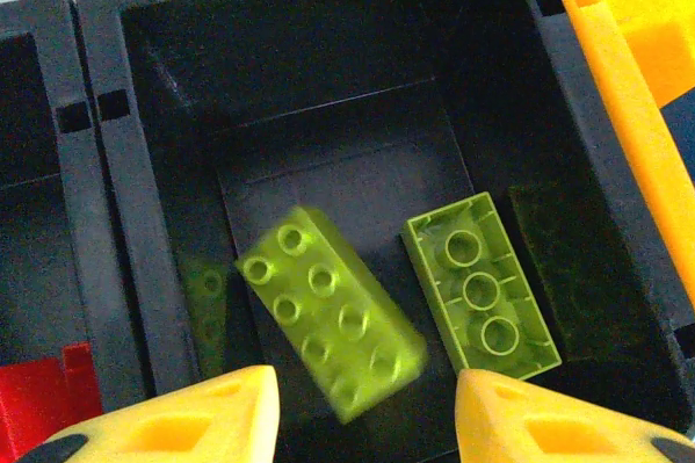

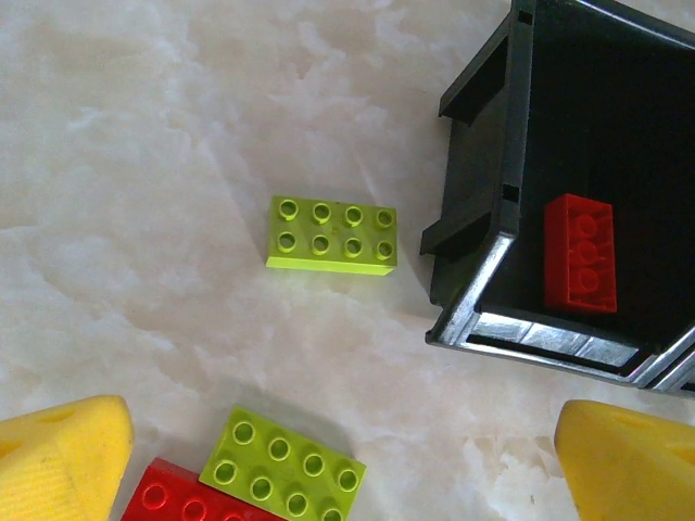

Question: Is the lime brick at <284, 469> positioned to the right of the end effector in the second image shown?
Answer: no

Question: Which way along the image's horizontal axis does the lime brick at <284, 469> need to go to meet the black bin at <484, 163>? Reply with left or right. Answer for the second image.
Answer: right

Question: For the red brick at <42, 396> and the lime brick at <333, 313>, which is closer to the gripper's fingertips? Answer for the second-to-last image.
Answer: lime brick

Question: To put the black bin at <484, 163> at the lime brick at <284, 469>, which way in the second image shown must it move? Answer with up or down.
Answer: down

